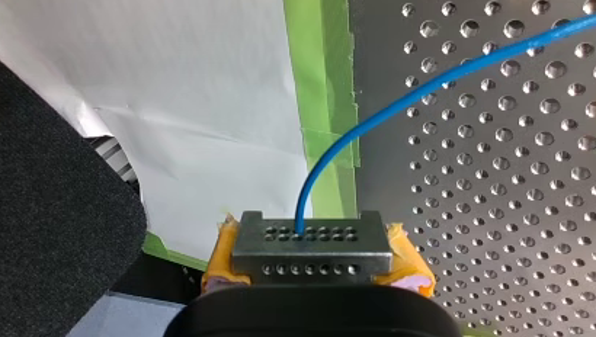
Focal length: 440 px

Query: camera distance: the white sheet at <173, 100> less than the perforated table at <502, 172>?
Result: no
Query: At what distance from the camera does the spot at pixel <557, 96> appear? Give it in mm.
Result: Measured from the camera, the spot at pixel <557, 96> is 217 mm away.
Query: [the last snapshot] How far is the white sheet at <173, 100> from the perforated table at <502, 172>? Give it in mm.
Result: The 3D distance between the white sheet at <173, 100> and the perforated table at <502, 172> comes to 268 mm.
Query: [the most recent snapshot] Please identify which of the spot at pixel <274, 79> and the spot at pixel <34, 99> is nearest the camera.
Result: Of the two, the spot at pixel <274, 79> and the spot at pixel <34, 99>, the one nearest the camera is the spot at pixel <274, 79>.
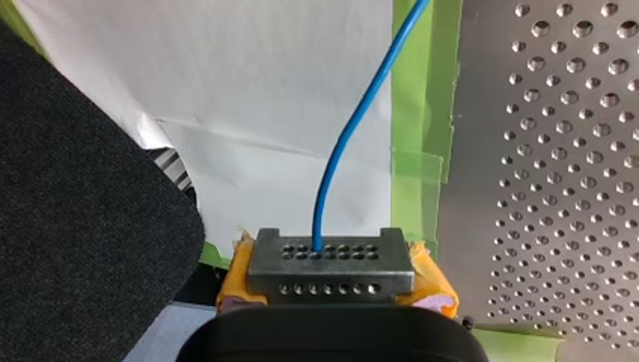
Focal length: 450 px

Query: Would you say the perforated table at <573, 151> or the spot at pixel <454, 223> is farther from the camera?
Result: Of the two, the perforated table at <573, 151> and the spot at pixel <454, 223>, the farther is the spot at pixel <454, 223>.
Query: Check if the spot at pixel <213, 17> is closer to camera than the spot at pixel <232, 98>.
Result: yes
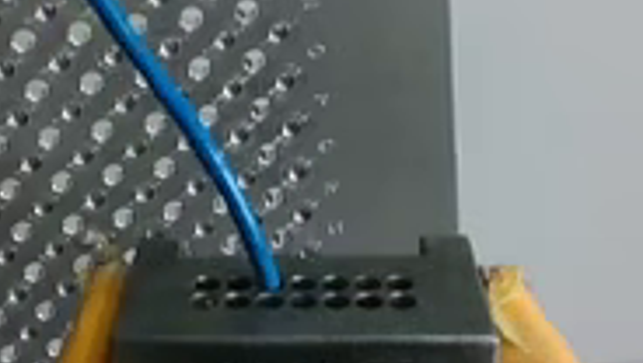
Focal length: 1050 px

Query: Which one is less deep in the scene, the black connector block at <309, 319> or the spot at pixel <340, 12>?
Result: Of the black connector block at <309, 319> and the spot at pixel <340, 12>, the one in front from the camera's view is the black connector block at <309, 319>.
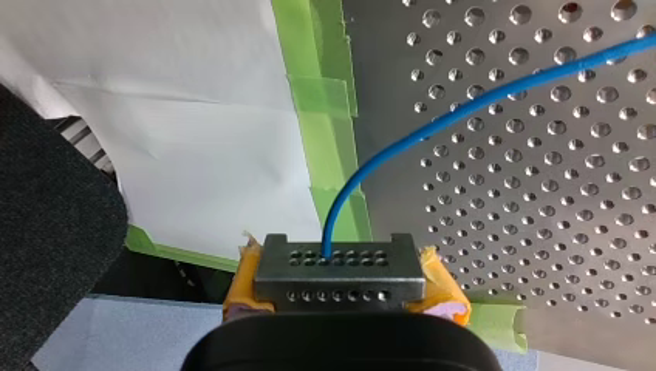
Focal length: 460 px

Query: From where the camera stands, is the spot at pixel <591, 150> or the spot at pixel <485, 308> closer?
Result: The nearer to the camera, of the spot at pixel <591, 150> and the spot at pixel <485, 308>, is the spot at pixel <591, 150>.
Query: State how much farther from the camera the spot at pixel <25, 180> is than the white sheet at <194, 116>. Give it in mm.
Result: Depth-wise, the spot at pixel <25, 180> exceeds the white sheet at <194, 116> by 79 mm.
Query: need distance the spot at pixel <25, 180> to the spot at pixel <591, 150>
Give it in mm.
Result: As the crow flies, the spot at pixel <25, 180> to the spot at pixel <591, 150> is 465 mm.
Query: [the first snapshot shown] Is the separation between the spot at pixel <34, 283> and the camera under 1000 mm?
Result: yes
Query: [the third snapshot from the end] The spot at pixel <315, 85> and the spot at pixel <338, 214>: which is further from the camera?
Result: Between the spot at pixel <338, 214> and the spot at pixel <315, 85>, the one that lies farther from the camera is the spot at pixel <338, 214>.
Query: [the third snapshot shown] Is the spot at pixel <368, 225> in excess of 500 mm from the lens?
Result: no
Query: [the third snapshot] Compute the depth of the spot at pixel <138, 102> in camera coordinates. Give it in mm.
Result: From the lens, the spot at pixel <138, 102> is about 387 mm away.
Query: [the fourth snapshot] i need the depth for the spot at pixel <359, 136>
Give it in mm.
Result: Looking through the camera, the spot at pixel <359, 136> is about 297 mm away.
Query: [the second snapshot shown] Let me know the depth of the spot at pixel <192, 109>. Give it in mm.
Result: The camera depth at the spot at pixel <192, 109> is 444 mm.
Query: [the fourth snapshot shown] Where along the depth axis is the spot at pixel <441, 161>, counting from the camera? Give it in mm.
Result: Along the camera's viewing axis, the spot at pixel <441, 161> is 285 mm out.
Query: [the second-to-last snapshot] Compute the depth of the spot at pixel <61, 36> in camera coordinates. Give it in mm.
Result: The distance between the lens and the spot at pixel <61, 36> is 370 mm.
